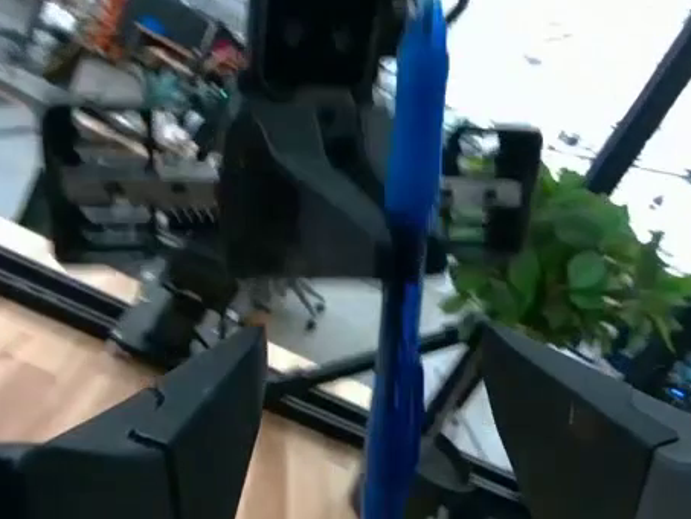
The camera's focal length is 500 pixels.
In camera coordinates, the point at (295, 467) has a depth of 0.573 m.
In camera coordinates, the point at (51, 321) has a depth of 0.575 m.
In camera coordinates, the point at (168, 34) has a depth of 4.816 m.
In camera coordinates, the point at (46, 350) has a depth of 0.526 m.
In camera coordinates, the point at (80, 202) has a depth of 0.171 m.
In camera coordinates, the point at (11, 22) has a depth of 4.852 m.
